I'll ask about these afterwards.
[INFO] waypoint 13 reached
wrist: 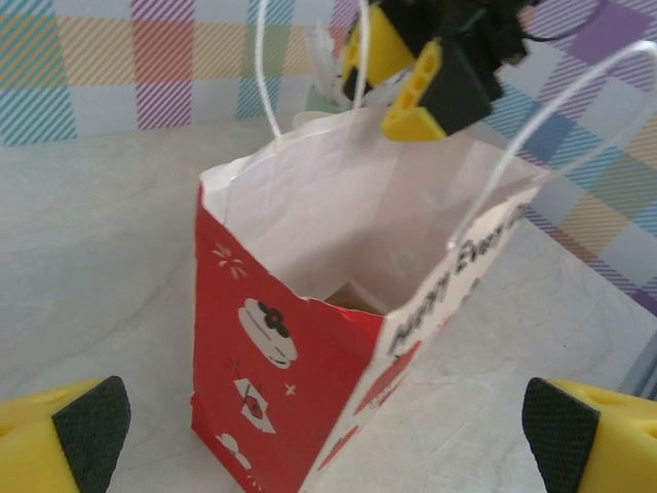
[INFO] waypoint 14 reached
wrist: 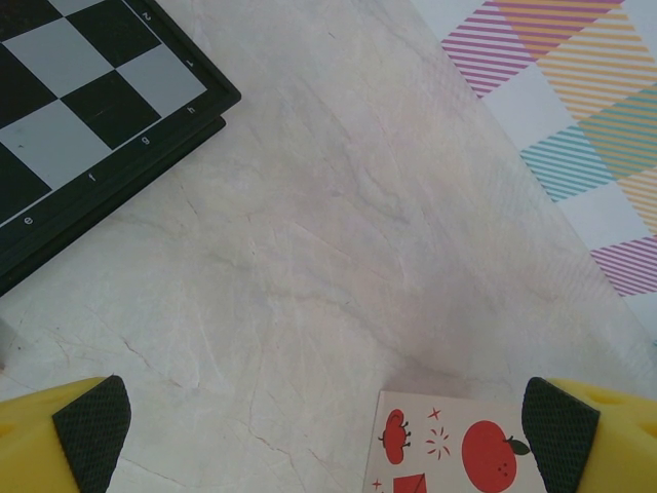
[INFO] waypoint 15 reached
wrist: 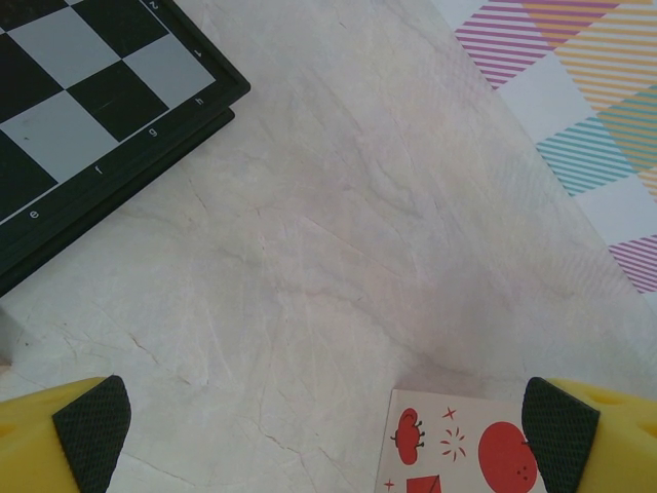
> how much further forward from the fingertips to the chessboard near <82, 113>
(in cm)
approx. 16.7 cm
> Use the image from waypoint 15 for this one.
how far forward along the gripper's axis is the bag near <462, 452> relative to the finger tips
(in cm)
approx. 9.9 cm
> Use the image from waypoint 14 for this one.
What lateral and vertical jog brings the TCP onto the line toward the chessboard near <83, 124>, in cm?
left: 13.9 cm, up: 3.5 cm
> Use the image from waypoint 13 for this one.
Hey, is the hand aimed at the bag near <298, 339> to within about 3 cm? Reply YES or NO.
NO
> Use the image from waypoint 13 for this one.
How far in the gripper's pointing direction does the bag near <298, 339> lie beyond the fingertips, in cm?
approx. 7.7 cm
